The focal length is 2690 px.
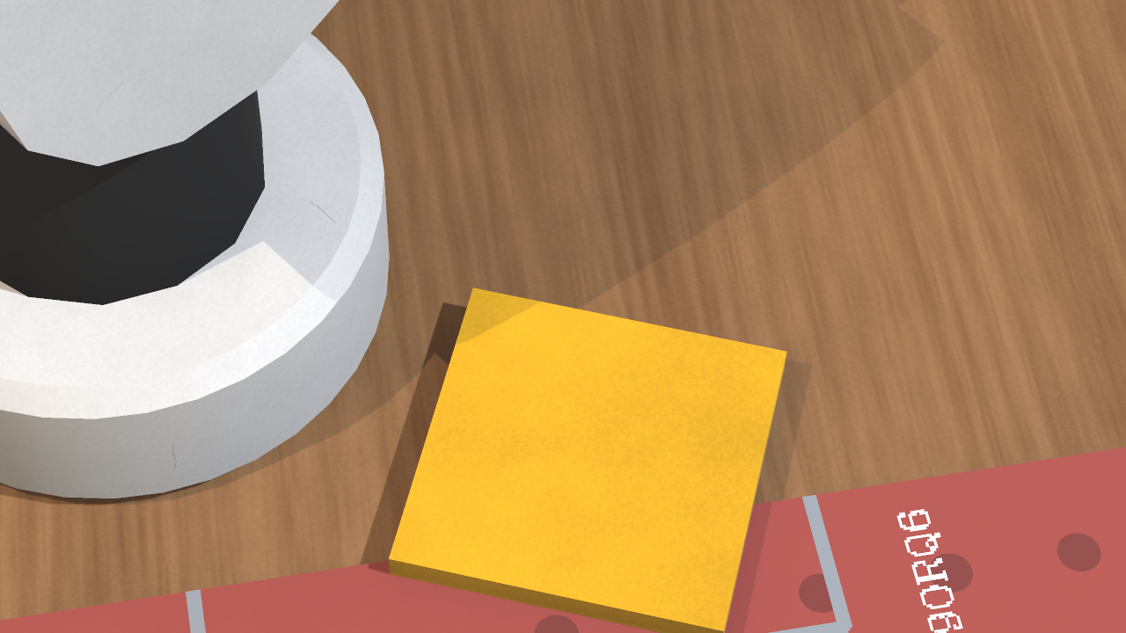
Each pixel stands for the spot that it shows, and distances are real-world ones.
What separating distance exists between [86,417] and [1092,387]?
18.8 centimetres

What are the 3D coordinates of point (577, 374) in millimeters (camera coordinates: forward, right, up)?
(499, 3, -11)

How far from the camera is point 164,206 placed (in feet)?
1.500

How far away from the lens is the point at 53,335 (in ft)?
1.542

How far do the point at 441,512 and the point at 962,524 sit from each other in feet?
0.311

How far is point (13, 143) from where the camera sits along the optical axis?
438 mm

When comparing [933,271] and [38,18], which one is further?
[933,271]

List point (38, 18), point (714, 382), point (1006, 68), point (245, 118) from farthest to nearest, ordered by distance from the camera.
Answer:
point (1006, 68)
point (714, 382)
point (245, 118)
point (38, 18)

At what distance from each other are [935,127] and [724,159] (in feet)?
0.144

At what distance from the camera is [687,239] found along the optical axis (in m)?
0.528

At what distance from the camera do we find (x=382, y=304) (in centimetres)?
51.1

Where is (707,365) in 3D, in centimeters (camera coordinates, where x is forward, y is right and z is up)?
(50.1, 2.7, -0.9)

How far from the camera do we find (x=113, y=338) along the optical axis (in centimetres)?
47.0

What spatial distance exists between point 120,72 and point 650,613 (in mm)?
139

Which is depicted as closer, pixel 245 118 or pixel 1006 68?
pixel 245 118

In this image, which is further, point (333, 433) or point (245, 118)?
point (333, 433)

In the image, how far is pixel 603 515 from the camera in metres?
0.482

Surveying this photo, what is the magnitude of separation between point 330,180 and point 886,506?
11.8 cm

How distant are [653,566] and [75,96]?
0.463ft

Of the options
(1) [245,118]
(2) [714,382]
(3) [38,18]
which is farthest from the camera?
(2) [714,382]

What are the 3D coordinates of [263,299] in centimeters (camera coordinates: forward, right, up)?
(47.5, -5.3, 0.3)

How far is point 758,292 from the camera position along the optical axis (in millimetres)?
521

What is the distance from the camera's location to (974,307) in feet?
1.705
